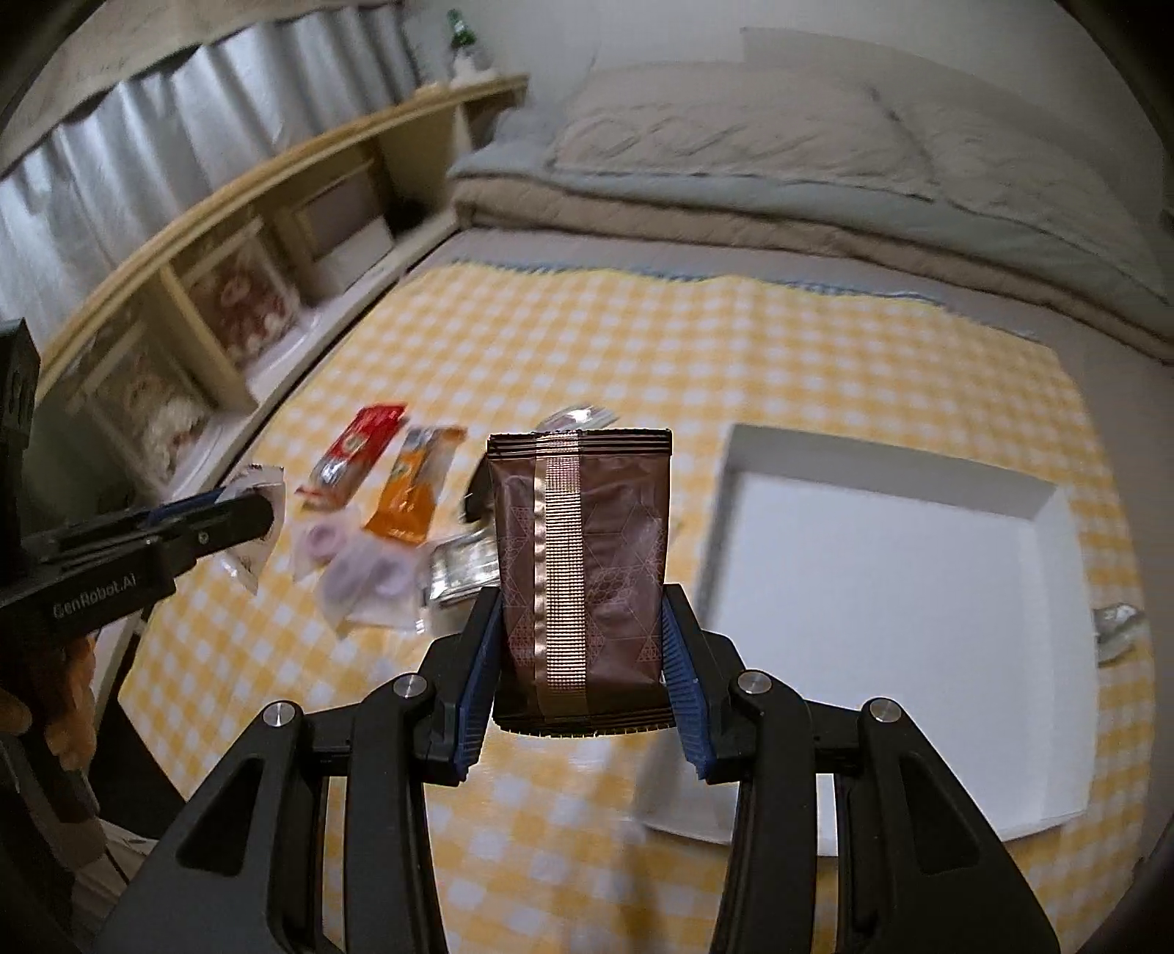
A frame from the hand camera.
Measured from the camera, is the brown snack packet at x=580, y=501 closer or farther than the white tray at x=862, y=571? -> closer
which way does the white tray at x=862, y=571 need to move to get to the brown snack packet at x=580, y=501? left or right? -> left
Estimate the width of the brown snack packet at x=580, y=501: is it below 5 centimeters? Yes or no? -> yes
